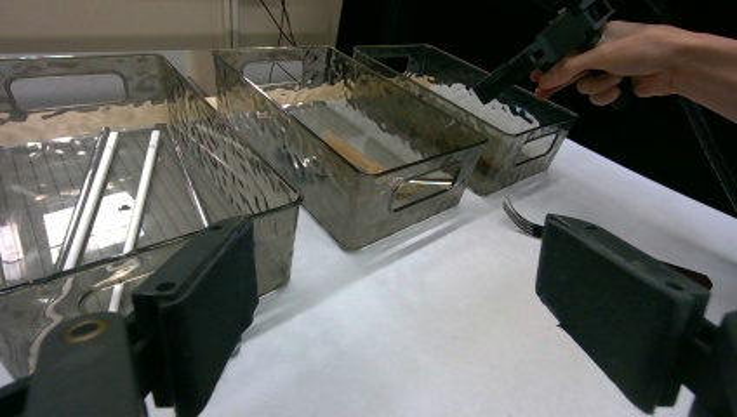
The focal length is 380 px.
- estimated depth of the point at (391, 285): 11.4 inches.
- depth to the point at (240, 23): 46.3 inches.
- depth of the point at (143, 68): 14.1 inches.
- distant one of the point at (567, 247), the point at (169, 369): The point at (567, 247).
- camera range to the point at (729, 294): 14.0 inches.
- straight-line distance the point at (567, 247) to the point at (240, 23): 51.9 inches.
- distance camera to the point at (442, 54): 22.7 inches.
- the point at (442, 54) to the point at (391, 285) straight line: 16.6 inches.
